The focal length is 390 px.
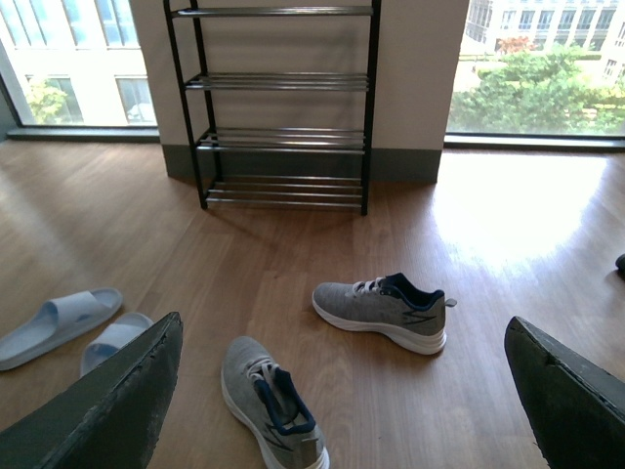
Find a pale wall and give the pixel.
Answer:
[420,79]

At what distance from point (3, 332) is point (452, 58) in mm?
1285

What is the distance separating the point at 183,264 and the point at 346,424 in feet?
1.800

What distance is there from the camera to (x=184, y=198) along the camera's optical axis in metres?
1.231

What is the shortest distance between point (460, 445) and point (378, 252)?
0.499 m

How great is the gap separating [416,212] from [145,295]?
2.542ft

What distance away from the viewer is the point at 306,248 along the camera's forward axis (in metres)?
1.005

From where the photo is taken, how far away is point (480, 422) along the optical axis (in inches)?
24.03

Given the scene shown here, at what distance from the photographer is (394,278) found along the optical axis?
73.6 cm

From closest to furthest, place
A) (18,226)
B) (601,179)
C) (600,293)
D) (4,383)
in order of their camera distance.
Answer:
1. (4,383)
2. (600,293)
3. (18,226)
4. (601,179)

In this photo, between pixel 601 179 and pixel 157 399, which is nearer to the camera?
pixel 157 399

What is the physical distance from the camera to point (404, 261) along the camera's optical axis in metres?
0.960

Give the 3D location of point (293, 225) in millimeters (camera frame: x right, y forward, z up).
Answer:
(-55, 1103, 39)

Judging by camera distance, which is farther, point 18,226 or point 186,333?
point 18,226

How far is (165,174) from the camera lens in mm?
1388

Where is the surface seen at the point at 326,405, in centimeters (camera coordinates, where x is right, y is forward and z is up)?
(2.3, 63.8, -27.3)

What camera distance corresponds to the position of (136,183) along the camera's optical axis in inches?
52.15

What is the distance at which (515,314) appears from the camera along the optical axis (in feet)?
2.644
